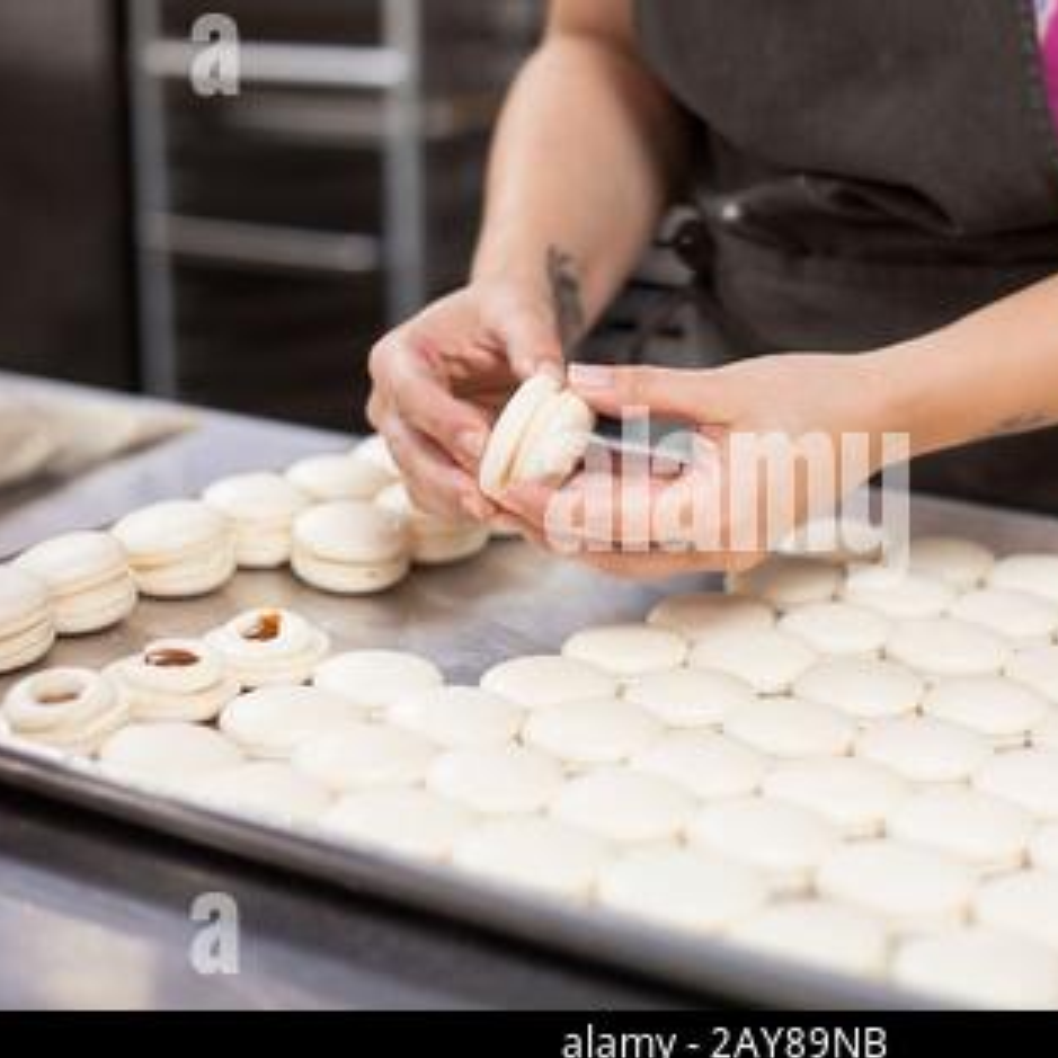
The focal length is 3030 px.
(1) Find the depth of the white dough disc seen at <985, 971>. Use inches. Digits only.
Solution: 33.0
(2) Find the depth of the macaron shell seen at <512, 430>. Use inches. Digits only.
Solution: 39.9
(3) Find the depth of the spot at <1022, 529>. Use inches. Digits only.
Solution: 45.6
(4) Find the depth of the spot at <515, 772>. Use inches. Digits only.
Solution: 37.0
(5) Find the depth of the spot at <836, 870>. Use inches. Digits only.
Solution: 35.0
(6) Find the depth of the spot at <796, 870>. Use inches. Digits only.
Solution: 35.2
